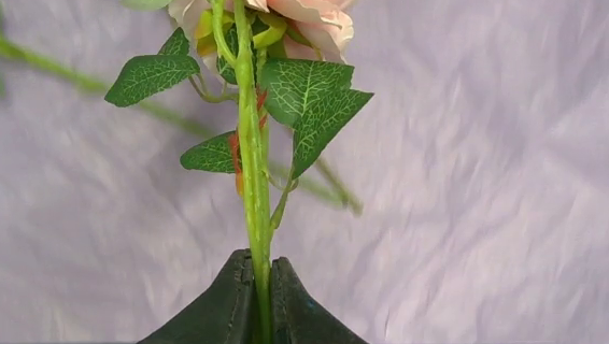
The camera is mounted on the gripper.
Estimate the camera's range to the pink rose stem at pixel (255,182). Measure in centimetres. about 14.9 cm
The point at (410,188) — depth, in centimetres? about 30.8 cm
how far away is the point at (577,171) from the camera in this shot
Measure in centimetres. about 31.3 cm
depth check: the point at (155,104) vs the point at (264,295), which is farther the point at (155,104)
